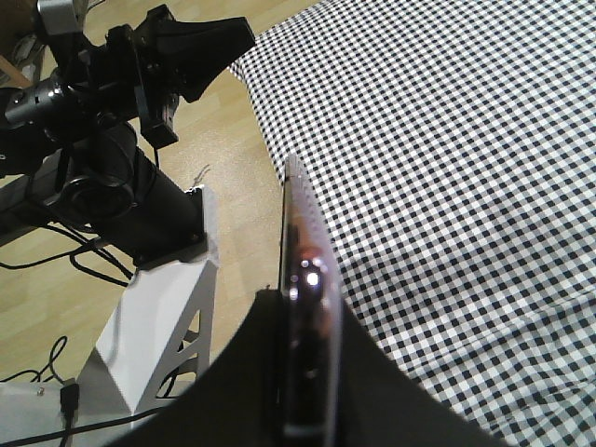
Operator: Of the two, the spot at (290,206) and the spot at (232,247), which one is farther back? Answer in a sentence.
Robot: In terms of distance to the camera, between the spot at (290,206) and the spot at (232,247) the larger belongs to the spot at (232,247).
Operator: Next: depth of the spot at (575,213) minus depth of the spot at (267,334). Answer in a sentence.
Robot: Along the optical axis, the spot at (575,213) is offset behind the spot at (267,334) by 54.5 centimeters.
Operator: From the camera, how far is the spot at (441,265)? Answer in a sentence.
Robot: The z-distance from the camera to the spot at (441,265) is 67.5 centimeters.
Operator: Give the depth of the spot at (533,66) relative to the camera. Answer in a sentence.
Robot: From where the picture was taken, the spot at (533,66) is about 78.4 centimeters away.
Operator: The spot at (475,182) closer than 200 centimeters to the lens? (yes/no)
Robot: Yes.
